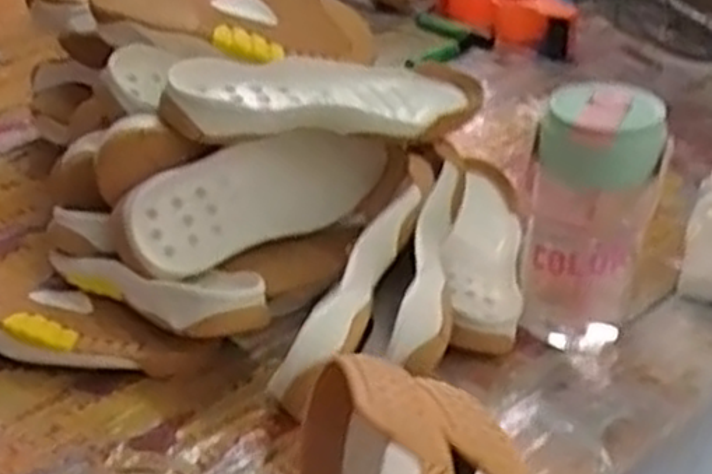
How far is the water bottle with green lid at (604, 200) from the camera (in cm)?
74.7
